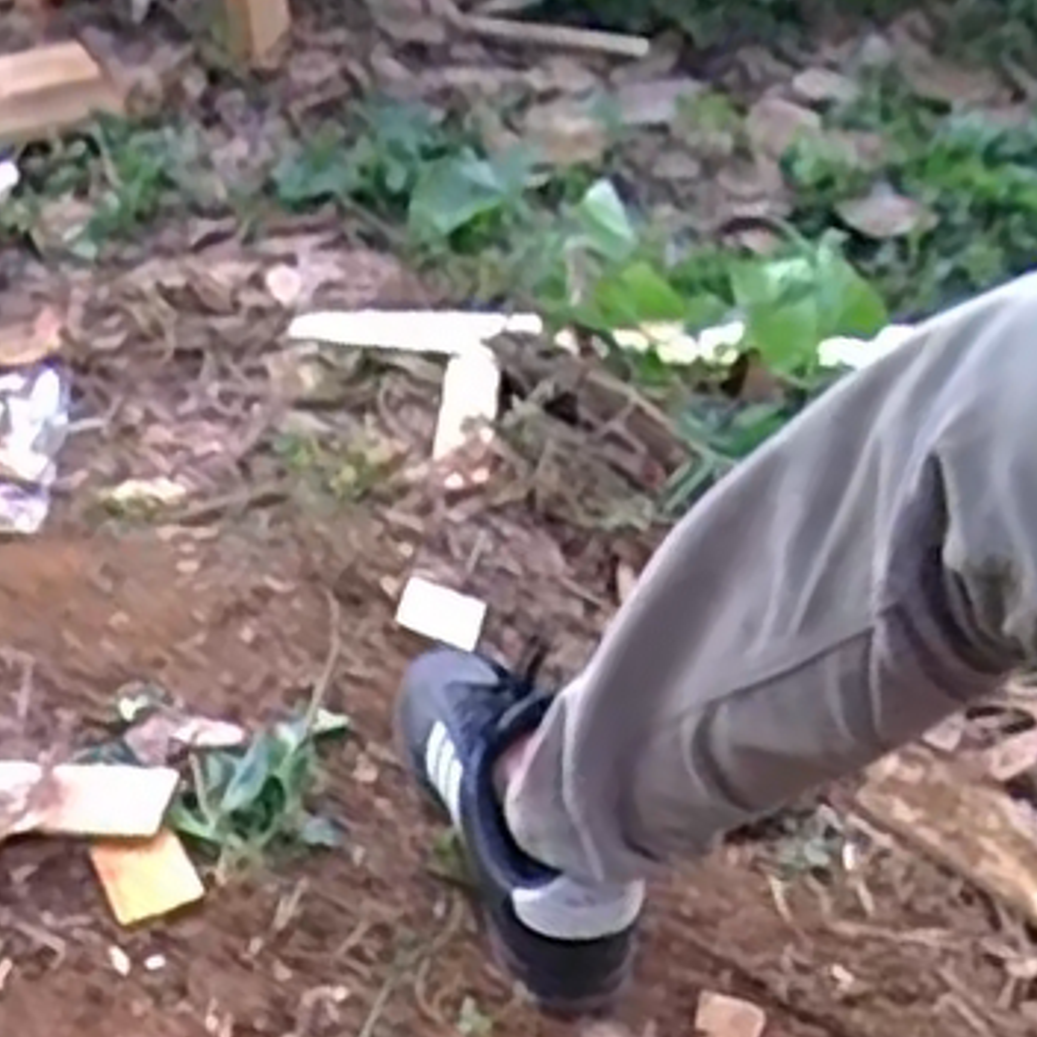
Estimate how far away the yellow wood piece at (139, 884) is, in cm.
93.3
